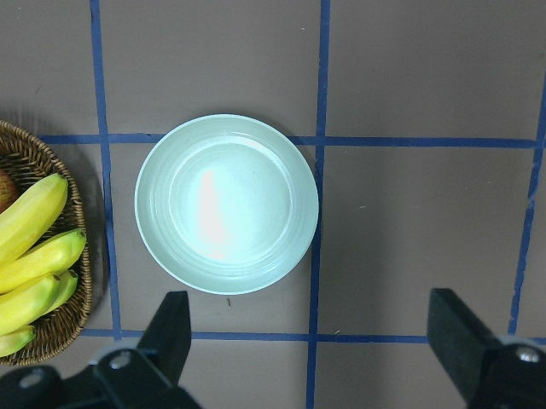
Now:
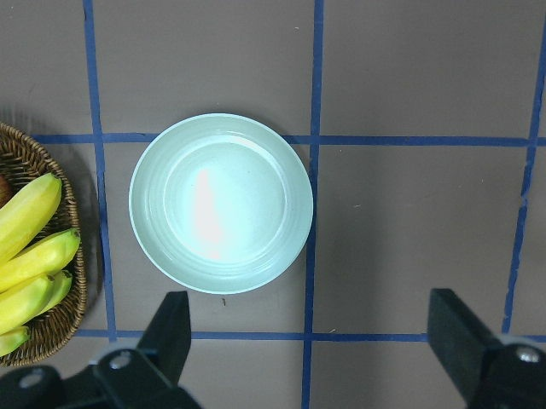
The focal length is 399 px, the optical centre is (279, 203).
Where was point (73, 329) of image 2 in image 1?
[79, 328]
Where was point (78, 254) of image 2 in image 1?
[83, 254]
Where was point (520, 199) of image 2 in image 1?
[527, 201]
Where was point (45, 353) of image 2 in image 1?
[51, 352]
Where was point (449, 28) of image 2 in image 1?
[455, 29]
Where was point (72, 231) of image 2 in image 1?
[78, 231]
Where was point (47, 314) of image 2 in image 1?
[53, 314]
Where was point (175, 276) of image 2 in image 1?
[180, 276]
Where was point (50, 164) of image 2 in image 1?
[57, 164]
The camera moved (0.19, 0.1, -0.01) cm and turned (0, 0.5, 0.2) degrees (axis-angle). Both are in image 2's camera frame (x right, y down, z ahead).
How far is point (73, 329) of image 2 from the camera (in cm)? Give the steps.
In image 1: (79, 328)
Lens distortion: small
Without the rotation = (79, 328) rotated by (0, -0.5, -0.2) degrees = (75, 329)
Parallax in x = 75 - 73 = 2 px, too small to triangulate
Depth by eye ≈ 43.8 cm
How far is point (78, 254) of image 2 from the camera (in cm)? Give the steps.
In image 1: (83, 254)
Lens distortion: small
Without the rotation = (83, 254) rotated by (0, -0.5, -0.2) degrees = (79, 255)
Parallax in x = 79 - 78 = 1 px, too small to triangulate
Depth by eye ≈ 42.2 cm
